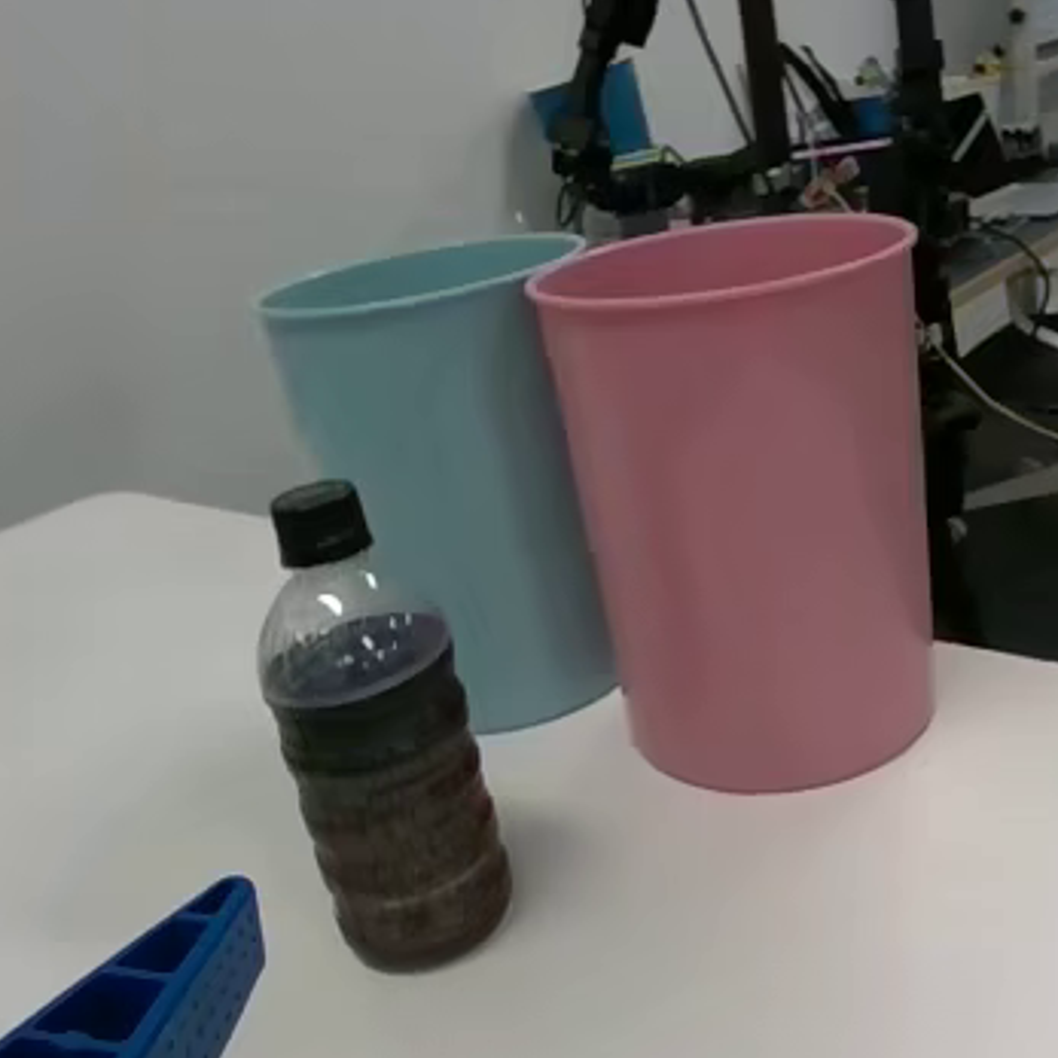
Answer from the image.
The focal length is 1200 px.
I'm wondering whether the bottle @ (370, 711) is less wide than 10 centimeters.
yes

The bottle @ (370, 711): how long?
about 18.2 centimeters

